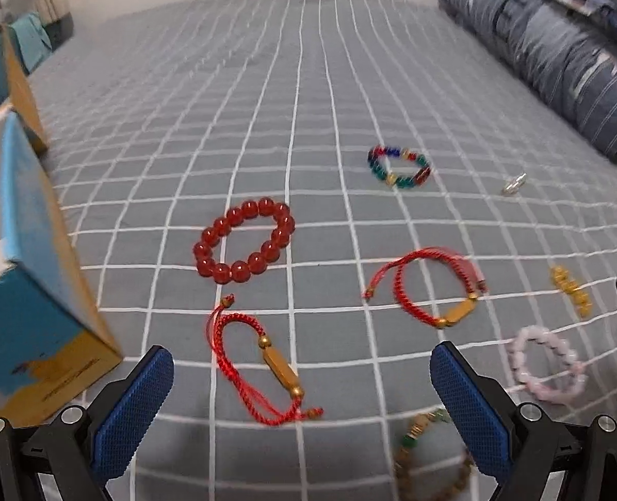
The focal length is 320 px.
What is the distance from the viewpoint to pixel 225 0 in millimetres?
792

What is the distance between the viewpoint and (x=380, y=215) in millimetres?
258

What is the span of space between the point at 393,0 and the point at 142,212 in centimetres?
110.7

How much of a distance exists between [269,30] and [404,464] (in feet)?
2.853

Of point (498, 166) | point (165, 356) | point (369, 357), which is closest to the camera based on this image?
point (165, 356)

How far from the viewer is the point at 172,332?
0.191 meters

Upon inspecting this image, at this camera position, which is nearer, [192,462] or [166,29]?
[192,462]

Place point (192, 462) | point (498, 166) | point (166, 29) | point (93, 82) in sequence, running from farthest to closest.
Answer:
1. point (166, 29)
2. point (93, 82)
3. point (498, 166)
4. point (192, 462)

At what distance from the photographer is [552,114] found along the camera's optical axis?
505mm

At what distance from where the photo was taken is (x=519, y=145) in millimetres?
368

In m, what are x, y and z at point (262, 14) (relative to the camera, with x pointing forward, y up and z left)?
(0.735, 0.693, 0.130)

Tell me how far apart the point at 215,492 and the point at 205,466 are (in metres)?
0.017

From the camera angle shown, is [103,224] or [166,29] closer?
[103,224]

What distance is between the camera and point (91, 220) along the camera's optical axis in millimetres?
247

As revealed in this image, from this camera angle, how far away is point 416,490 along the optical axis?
0.130m

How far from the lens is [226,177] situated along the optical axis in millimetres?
284

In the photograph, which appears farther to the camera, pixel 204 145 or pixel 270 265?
pixel 204 145

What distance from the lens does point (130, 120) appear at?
0.376m

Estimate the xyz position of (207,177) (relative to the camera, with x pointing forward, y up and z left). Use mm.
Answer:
(285, 70, 95)

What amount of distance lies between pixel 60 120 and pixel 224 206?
464 mm

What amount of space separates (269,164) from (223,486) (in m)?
0.268

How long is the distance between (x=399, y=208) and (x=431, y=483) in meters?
0.213

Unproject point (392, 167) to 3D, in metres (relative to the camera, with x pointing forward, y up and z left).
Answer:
(0.304, 0.083, -0.084)
